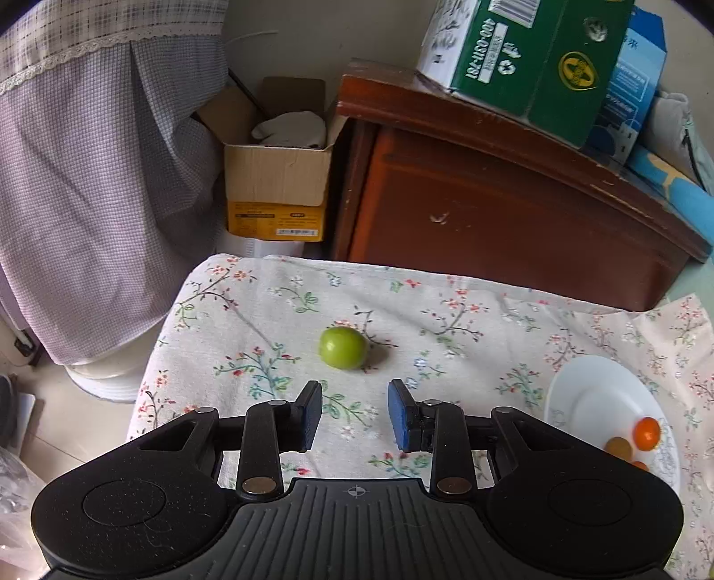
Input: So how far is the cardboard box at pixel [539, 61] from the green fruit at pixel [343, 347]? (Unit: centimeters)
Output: approx. 23.8 cm
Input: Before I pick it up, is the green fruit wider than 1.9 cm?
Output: yes
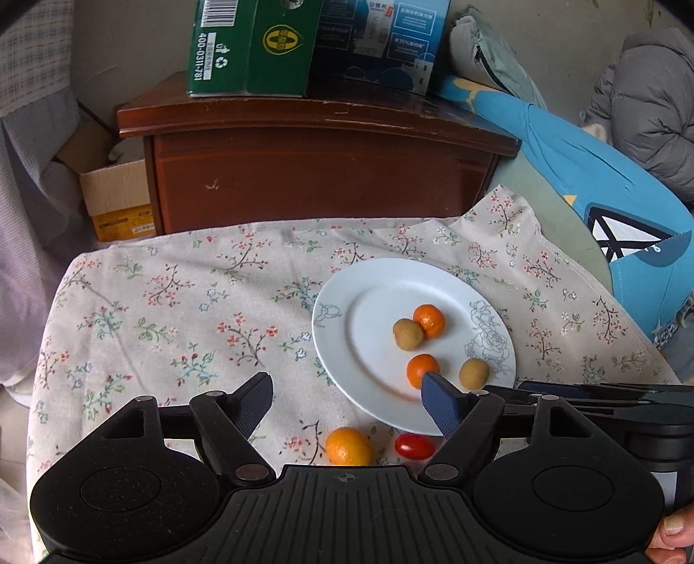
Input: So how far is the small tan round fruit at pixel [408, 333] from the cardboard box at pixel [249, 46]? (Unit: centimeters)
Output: approx. 29.5 cm
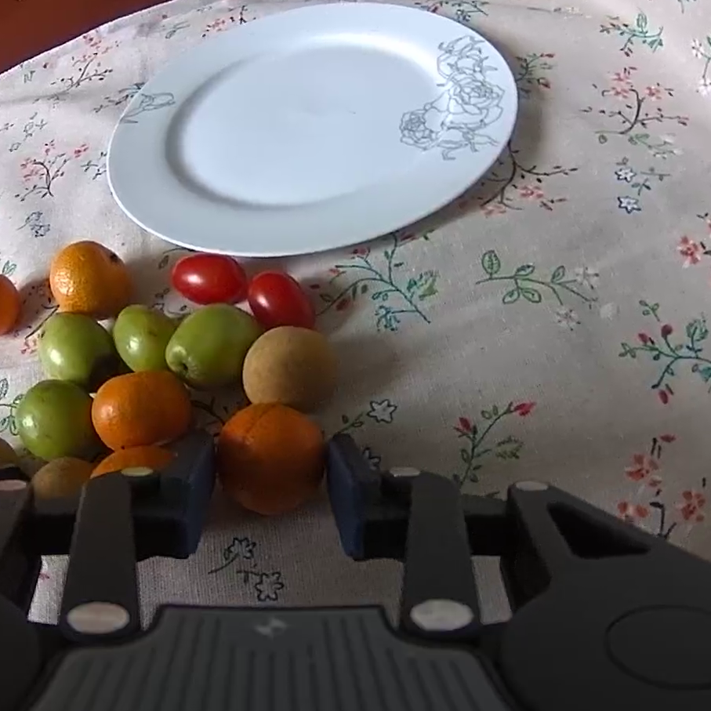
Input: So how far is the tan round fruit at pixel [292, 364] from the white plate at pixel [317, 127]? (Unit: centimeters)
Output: approx. 14.3 cm
